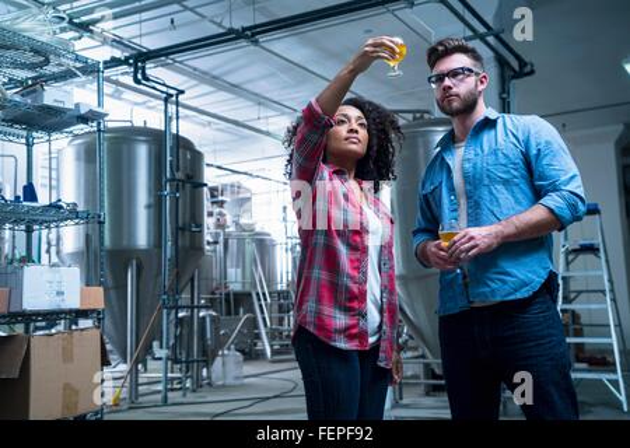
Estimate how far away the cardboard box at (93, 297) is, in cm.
286.5
